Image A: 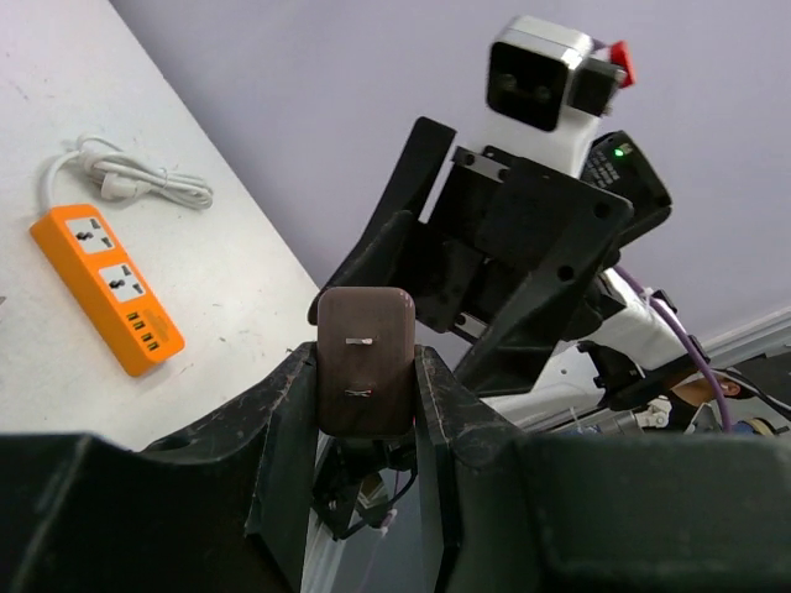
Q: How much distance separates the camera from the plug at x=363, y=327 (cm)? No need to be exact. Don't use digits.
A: thirteen centimetres
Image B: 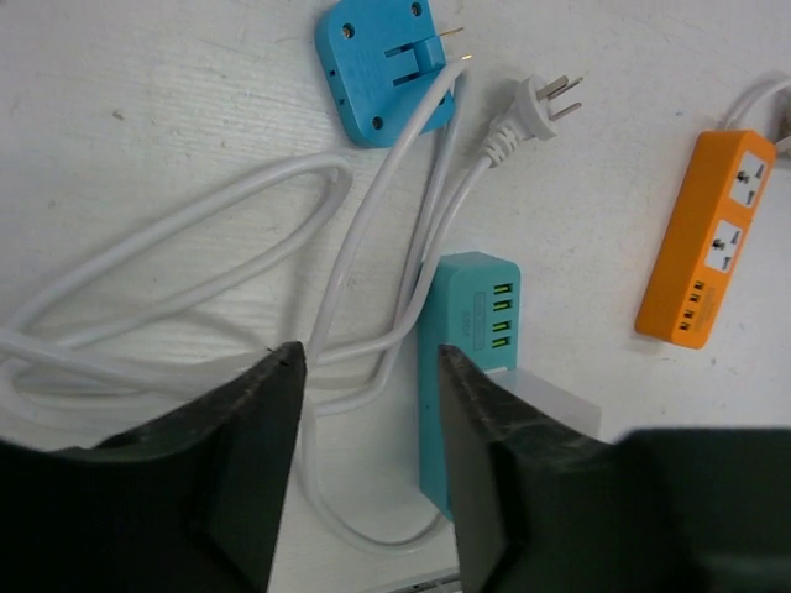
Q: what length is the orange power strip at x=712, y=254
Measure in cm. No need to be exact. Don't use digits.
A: fifteen centimetres
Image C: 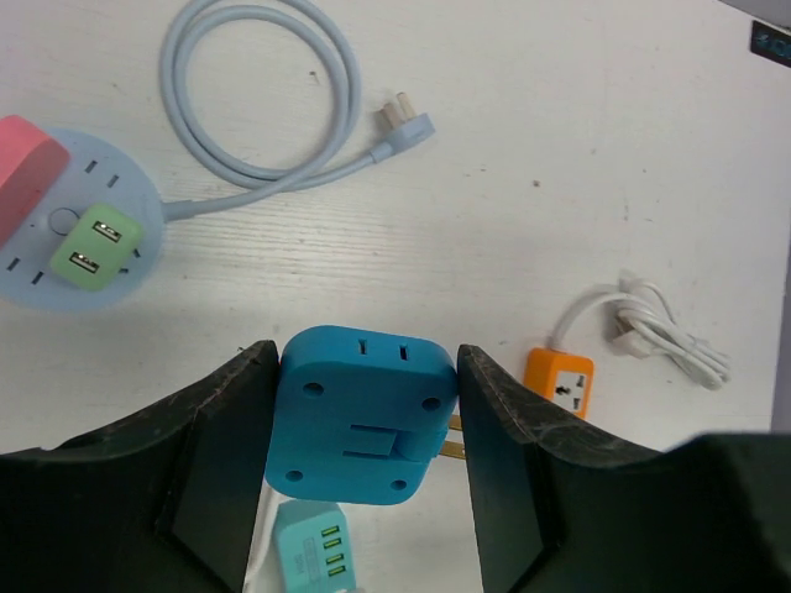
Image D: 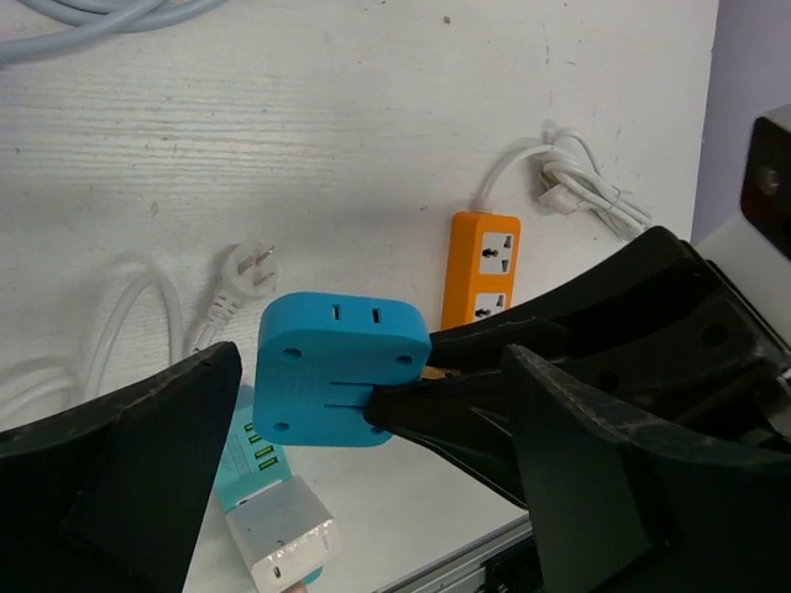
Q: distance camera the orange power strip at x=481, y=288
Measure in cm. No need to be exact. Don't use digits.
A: thirty-nine centimetres
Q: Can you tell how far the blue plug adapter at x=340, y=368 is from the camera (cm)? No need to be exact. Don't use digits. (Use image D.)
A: sixteen centimetres
